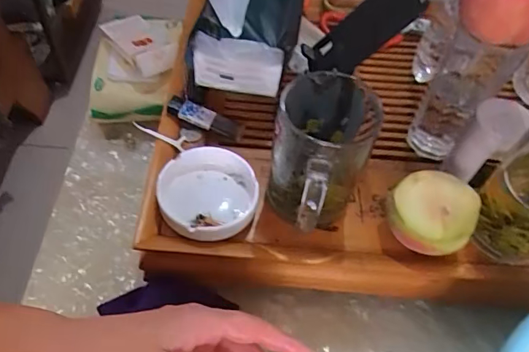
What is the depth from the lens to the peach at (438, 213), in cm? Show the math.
Opposite edges: (384, 207), (481, 207)
True span across the view ≈ 8.1 cm
Apparent span = 481 - 384 = 97 px
Focal length ≈ 440 px
Distance = focal length · true span / apparent span = 440 · 8.1 / 97 = 36.7 cm
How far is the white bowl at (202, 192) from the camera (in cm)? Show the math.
Opposite edges: (155, 193), (259, 193)
True span across the view ≈ 9.4 cm
Apparent span = 259 - 155 = 104 px
Distance = focal length · true span / apparent span = 440 · 9.4 / 104 = 39.8 cm
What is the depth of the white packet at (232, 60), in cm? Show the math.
Opposite edges: (192, 56), (282, 72)
True span across the view ≈ 8.7 cm
Apparent span = √((282 - 192)² + (72 - 56)²) = 91 px
Distance = focal length · true span / apparent span = 440 · 8.7 / 91 = 42.1 cm
